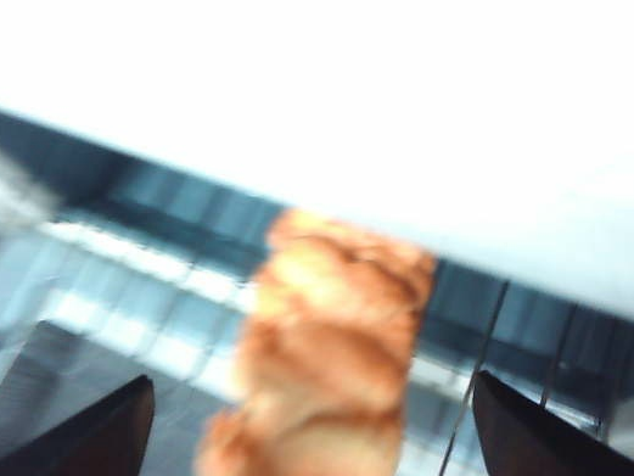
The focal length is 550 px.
Query: Find the bread and give the pixel. Format: JSON
Result: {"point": [327, 373]}
